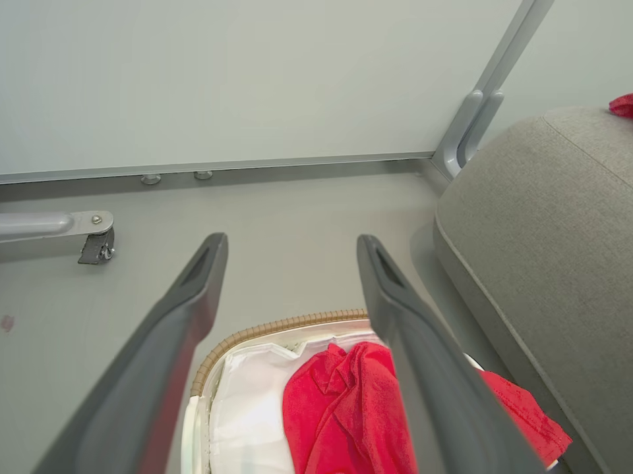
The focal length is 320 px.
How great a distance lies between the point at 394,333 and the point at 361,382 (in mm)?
292

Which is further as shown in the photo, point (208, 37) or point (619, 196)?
point (208, 37)

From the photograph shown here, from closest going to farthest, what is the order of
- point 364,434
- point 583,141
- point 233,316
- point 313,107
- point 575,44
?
point 364,434
point 583,141
point 233,316
point 313,107
point 575,44

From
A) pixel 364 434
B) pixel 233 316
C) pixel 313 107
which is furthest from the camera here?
pixel 313 107

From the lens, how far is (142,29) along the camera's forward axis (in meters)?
0.40

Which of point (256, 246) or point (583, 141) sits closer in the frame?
point (583, 141)

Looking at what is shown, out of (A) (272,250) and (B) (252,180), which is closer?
(A) (272,250)

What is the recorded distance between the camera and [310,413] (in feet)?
1.24

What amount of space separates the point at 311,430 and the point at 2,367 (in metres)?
0.41

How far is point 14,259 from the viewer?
1.530ft

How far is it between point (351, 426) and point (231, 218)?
42.0 cm

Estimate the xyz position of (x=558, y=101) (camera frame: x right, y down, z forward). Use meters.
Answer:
(0.595, -0.335, 0.813)

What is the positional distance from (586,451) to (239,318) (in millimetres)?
465

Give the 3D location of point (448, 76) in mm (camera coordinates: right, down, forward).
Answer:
(260, -319, 642)

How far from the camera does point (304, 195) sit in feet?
2.35

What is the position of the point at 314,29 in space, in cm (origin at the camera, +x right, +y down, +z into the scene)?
(-0.2, -32.3, 48.1)

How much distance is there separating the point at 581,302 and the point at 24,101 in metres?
0.76

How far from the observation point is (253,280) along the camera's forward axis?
55.0 cm

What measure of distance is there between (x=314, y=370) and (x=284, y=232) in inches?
12.16

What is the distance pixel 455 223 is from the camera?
1.746 ft

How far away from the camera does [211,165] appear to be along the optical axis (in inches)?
23.83

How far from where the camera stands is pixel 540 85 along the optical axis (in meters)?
0.75

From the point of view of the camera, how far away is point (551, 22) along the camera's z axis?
62.7 centimetres
